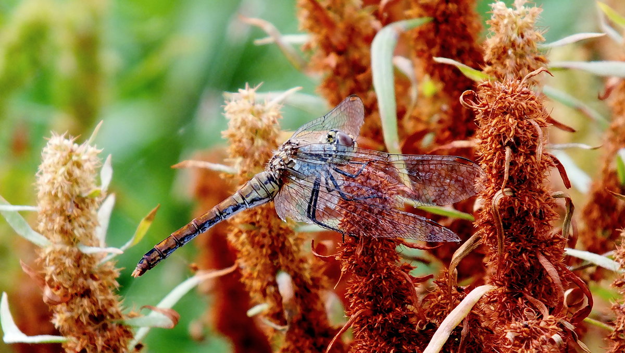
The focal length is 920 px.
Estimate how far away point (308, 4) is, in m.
0.155
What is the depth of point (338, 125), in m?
0.158
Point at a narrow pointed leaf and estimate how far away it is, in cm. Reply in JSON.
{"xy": [387, 76], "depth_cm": 14.4}
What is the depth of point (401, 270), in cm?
12.3
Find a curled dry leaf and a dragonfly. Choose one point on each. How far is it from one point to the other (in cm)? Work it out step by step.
Curled dry leaf: at (553, 280), depth ~ 11.7 cm
Dragonfly: at (342, 187), depth ~ 13.6 cm
Difference in the image plane ~ 2.9 cm
Depth difference = 13.6 - 11.7 = 1.9 cm
Distance = sqrt(difference in the image plane**2 + depth difference**2) = sqrt(2.9**2 + 1.9**2) = 3.5 cm
